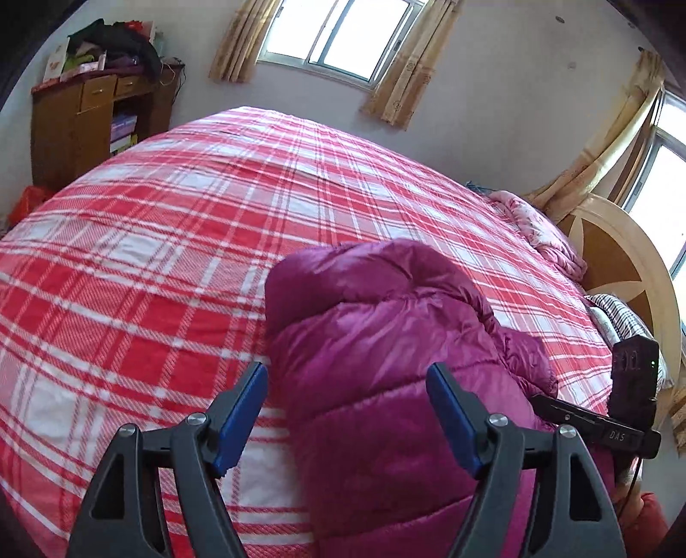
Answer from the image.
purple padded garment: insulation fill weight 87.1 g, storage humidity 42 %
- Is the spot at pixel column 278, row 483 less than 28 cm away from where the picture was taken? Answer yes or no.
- Yes.
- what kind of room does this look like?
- it looks like a bedroom with a big bed and windows with curtains.
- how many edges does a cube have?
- twelve edges
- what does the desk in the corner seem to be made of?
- brown wood
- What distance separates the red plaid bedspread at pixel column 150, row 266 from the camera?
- 21.1 cm.
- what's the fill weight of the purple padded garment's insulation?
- the insulation fill weight is 87.1 g.
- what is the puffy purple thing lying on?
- the puffy purple thing is lying on the bed.
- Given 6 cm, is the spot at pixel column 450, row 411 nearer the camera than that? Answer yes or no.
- No.
